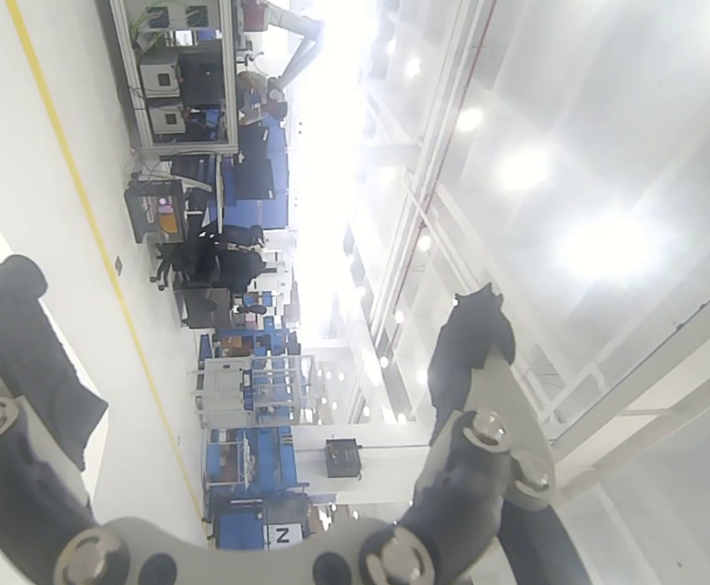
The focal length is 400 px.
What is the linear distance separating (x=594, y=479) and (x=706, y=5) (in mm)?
4672

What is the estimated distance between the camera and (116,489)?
8.209ft

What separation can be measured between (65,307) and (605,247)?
4.779m

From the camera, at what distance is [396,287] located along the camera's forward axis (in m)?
7.479

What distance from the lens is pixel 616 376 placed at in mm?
4982

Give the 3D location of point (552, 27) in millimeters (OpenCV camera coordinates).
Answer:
(1833, -2611, 4560)

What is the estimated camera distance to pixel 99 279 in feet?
7.412

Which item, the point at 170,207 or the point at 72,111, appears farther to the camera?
the point at 170,207

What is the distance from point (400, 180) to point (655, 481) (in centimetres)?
475.5

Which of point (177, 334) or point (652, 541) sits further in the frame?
point (652, 541)

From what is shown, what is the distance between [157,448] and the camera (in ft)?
11.340

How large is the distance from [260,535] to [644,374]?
4.992 metres

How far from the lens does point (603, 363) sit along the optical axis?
507.6 cm

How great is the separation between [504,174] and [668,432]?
3.125 meters

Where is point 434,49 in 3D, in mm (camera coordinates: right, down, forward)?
(968, -3289, 5870)

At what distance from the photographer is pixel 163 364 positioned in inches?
145.70

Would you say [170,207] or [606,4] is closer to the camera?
[170,207]

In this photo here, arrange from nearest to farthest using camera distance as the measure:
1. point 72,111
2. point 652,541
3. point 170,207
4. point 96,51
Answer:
point 72,111
point 96,51
point 170,207
point 652,541

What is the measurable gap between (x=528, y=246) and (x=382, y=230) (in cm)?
244.4

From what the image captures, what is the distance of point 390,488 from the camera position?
6.706 meters

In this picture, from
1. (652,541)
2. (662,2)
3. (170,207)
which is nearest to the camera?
(170,207)

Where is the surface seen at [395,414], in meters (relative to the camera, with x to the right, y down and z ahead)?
(0.592, 2.174, 7.667)

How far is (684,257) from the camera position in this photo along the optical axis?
161.63 inches
